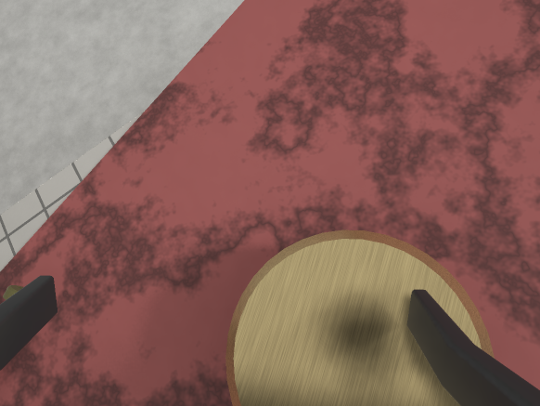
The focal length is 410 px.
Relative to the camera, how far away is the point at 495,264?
0.525 feet

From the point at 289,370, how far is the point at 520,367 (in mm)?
86

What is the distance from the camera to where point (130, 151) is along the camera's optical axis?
0.210 m

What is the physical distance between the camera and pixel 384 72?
0.636 feet

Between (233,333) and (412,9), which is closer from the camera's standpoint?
(233,333)

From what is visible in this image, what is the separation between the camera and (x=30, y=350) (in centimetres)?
19.0

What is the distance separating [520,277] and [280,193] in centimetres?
10.1

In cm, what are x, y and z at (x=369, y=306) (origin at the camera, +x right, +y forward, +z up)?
(3.2, 13.2, -3.3)

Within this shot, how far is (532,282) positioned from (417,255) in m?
0.056

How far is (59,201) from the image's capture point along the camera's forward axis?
0.212m

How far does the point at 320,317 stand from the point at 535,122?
0.125 m

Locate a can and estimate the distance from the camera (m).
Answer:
(343, 336), 0.131 m

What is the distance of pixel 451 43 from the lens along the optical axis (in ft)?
0.627

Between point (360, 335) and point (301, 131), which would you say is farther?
point (301, 131)

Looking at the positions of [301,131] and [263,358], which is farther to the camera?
[301,131]

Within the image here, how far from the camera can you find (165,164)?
204mm

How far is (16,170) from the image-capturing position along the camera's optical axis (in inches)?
47.18

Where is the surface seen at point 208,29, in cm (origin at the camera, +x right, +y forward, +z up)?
(-18.3, 120.3, 51.3)
